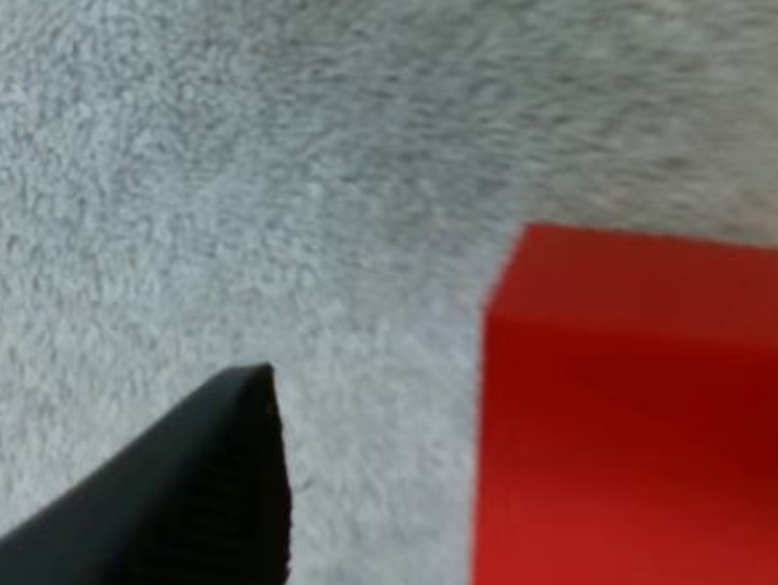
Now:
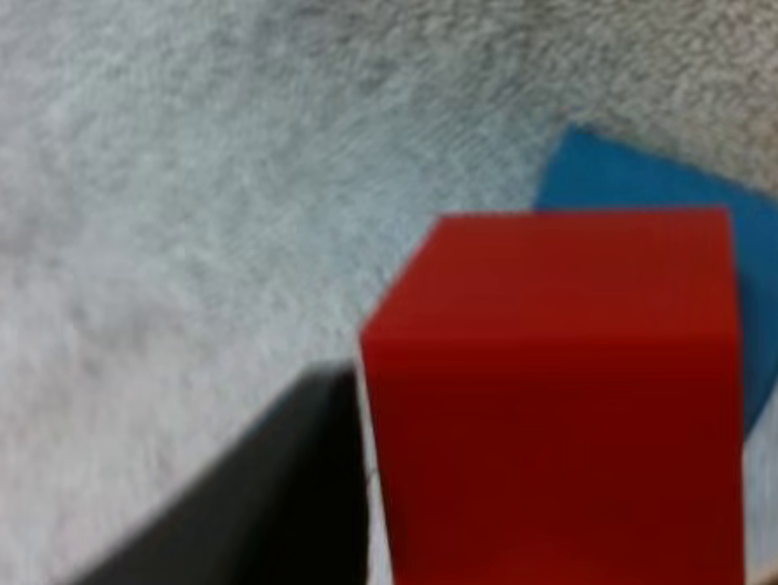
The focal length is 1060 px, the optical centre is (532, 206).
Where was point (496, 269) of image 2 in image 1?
moved
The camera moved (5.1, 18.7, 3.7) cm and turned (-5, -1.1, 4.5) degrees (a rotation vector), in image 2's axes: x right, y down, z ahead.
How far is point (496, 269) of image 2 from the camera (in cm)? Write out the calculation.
Same point in image 1: it moved, so can't triangulate
Estimated depth ≈ 12.0 cm
